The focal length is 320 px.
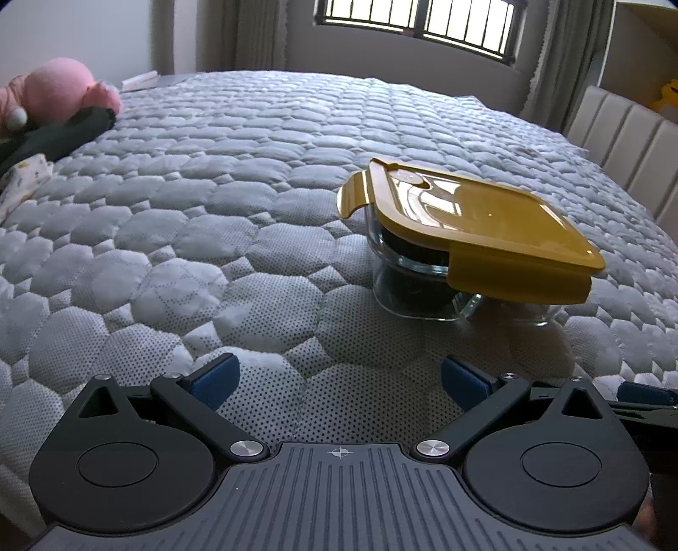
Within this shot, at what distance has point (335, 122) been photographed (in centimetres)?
55.3

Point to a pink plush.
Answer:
(55, 91)

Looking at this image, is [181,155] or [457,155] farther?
[457,155]

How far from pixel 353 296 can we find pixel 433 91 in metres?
2.041

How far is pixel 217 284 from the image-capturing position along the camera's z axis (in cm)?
22.2

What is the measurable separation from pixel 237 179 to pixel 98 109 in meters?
0.467

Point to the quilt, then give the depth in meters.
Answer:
(178,237), 0.255 meters

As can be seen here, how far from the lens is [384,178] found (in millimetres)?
226

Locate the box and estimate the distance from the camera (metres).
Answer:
[458,263], 0.160 metres

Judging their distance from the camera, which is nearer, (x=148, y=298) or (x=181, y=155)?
(x=148, y=298)

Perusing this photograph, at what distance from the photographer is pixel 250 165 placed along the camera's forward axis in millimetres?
372

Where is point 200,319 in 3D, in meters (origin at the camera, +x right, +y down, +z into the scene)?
(-0.093, 0.027, 0.197)

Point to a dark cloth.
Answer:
(59,136)

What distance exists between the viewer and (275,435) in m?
0.149

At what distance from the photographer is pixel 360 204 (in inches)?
7.75

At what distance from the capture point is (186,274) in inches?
8.83

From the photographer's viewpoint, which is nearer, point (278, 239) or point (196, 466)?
point (196, 466)

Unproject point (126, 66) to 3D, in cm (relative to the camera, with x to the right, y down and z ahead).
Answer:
(-92.5, -92.7, 91.2)

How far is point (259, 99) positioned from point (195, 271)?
2.033 feet

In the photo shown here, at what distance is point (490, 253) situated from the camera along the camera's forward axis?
159mm

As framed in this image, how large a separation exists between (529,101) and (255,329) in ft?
7.220
